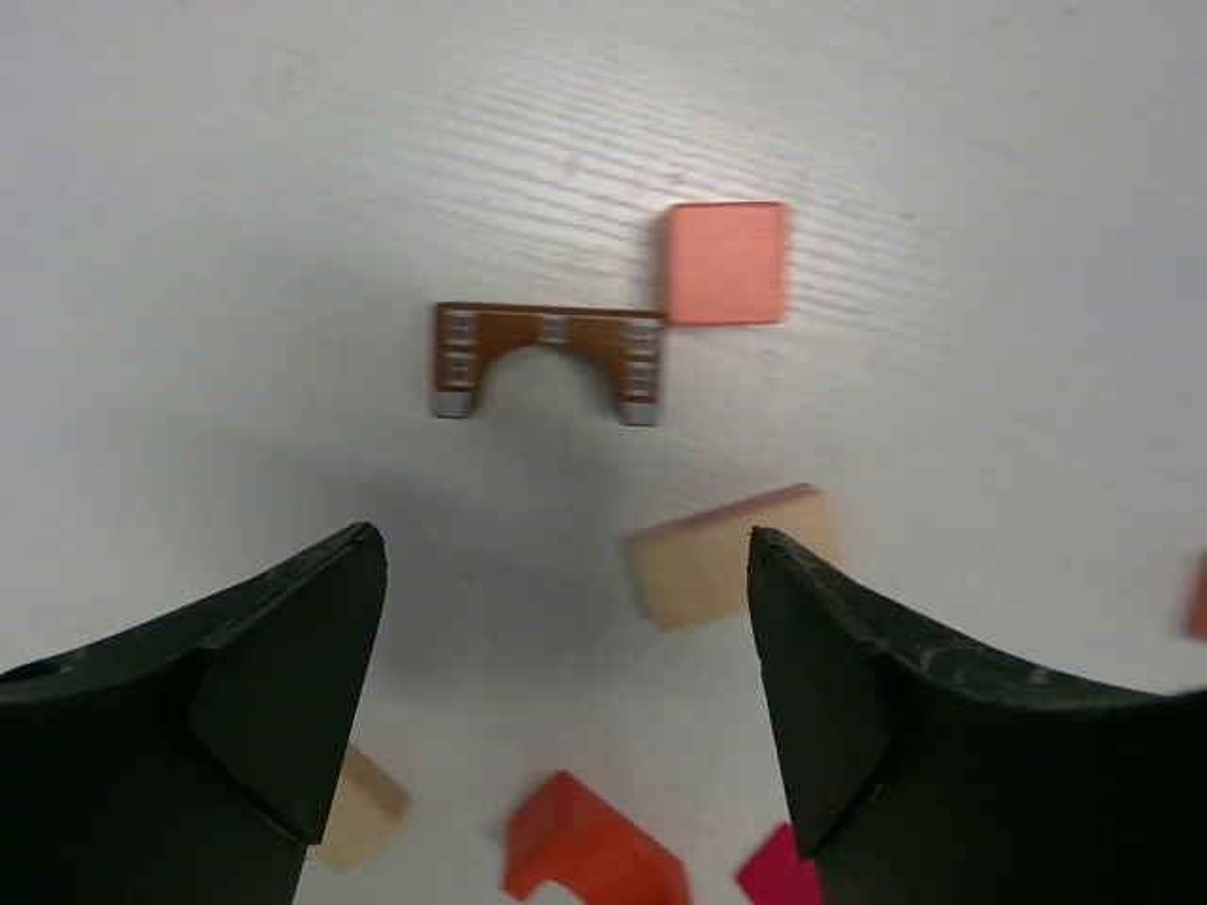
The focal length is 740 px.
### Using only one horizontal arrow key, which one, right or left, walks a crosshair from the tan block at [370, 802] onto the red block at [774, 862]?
right

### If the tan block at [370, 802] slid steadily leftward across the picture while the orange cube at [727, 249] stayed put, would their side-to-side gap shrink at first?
no

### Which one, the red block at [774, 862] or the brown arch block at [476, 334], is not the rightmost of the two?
the brown arch block

